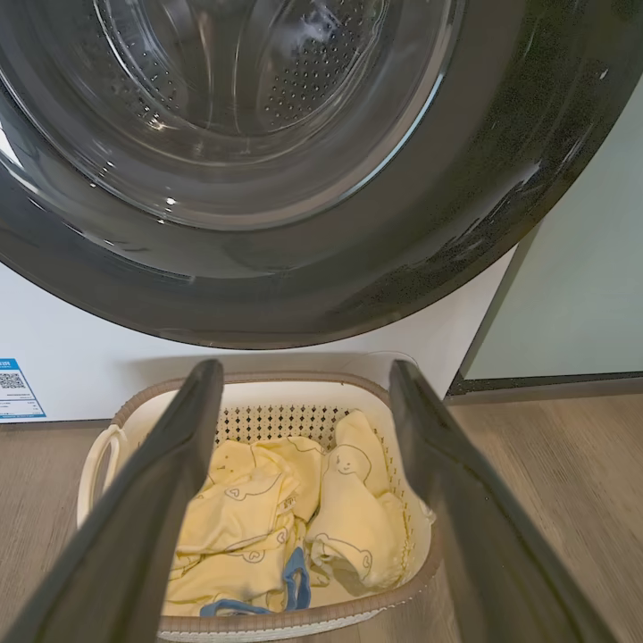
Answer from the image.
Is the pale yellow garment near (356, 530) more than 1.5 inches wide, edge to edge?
yes

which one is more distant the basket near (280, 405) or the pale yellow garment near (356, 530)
the basket

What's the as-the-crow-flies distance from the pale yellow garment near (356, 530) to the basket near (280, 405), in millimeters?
~163 millimeters

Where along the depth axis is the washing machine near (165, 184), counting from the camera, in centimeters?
~36.9 centimeters

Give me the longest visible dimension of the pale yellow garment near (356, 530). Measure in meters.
~0.166 meters

